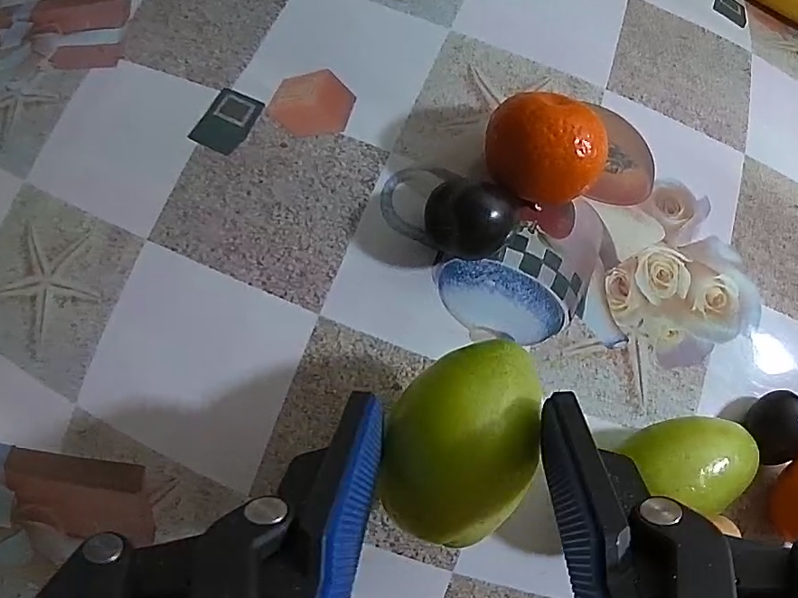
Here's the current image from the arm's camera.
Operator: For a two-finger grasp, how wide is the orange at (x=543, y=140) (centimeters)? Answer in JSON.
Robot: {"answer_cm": 3.9}
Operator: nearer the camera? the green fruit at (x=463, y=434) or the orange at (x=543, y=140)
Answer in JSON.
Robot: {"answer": "green fruit"}
